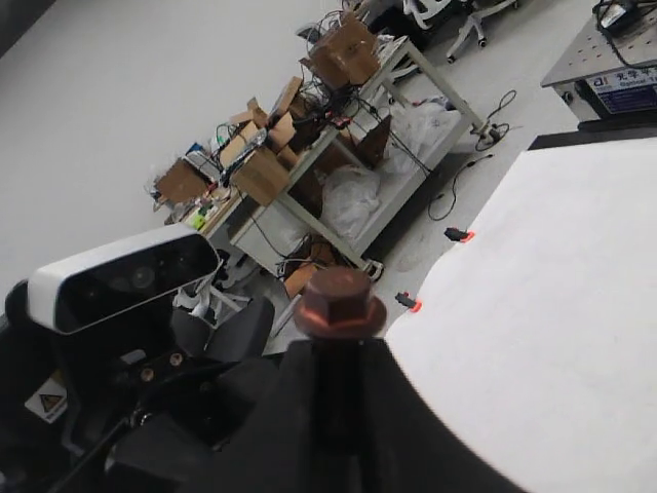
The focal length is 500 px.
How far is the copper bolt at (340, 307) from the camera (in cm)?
11.3
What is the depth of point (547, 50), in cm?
285.2
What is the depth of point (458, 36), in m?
4.208
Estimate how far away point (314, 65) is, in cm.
267.3
